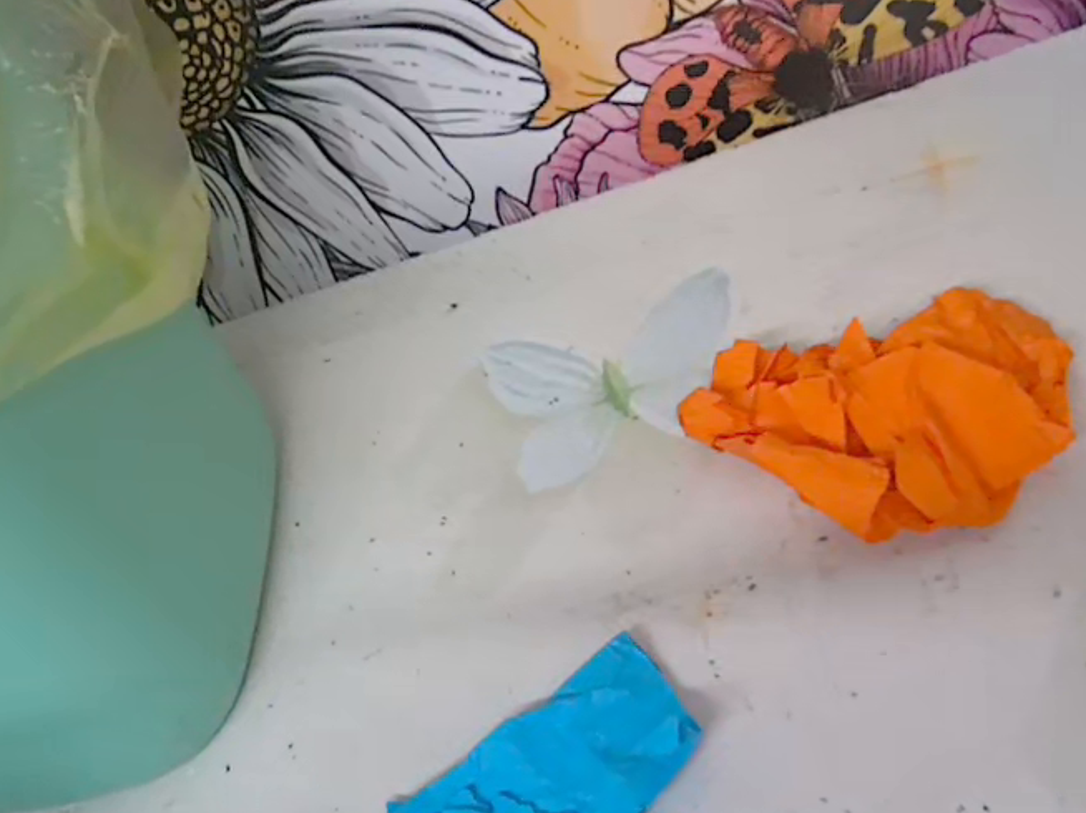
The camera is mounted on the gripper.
Using column numbers that increase to the right, is the column of the orange paper scrap at (905,432) the smaller number compared with the light blue paper scrap at (573,764)?
=> No
If the orange paper scrap at (905,432) and the light blue paper scrap at (573,764) were packed in a box in reverse order from how the photo shows them, which side would the light blue paper scrap at (573,764) be on, left or right?
=> Right
